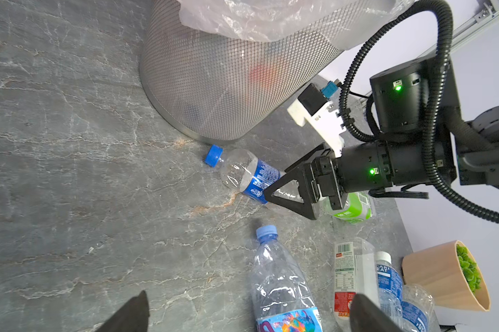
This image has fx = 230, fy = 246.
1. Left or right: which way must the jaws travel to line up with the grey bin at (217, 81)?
Left
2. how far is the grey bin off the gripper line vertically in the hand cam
Up 6.0 cm
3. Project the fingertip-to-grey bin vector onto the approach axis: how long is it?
Approximately 22.7 cm
